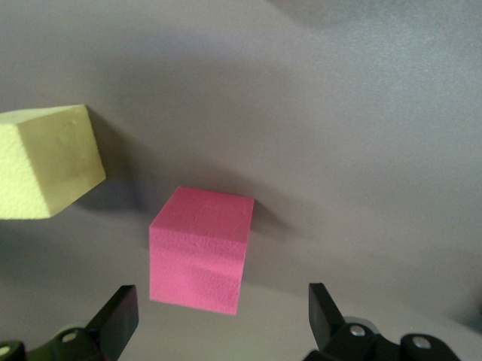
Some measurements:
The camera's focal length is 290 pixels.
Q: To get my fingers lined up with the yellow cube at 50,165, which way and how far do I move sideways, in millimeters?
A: My estimate is 107 millimeters to the left.
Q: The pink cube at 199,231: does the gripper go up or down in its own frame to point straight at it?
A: Go up.
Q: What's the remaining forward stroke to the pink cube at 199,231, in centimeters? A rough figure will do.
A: The pink cube at 199,231 is 2 centimeters ahead.
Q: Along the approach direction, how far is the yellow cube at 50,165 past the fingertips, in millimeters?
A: Estimated 23 millimeters.
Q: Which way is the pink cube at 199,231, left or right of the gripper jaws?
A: I'm going with left.
